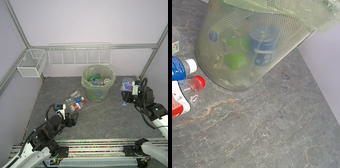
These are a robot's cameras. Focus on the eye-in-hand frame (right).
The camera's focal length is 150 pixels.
Input: I'd like the distance from the camera to the bin at (250, 53).
Output: About 336 millimetres.
Input: I'd like the distance from the camera to the surface at (264, 10).
Output: About 266 millimetres.
Input: I'd like the distance from the camera to the surface at (296, 165).
Output: About 431 millimetres.
Input: I'd like the distance from the camera to the surface at (245, 82).
Output: About 415 millimetres.
Input: I'd like the distance from the camera to the surface at (280, 122).
Output: About 487 millimetres.
Input: I'd like the distance from the camera to the surface at (192, 155).
Output: About 278 millimetres.
Input: camera to the surface at (192, 149) distance pls
Output: About 283 millimetres.
Input: What's the distance from my viewpoint to the surface at (179, 162)?
Output: About 257 millimetres.
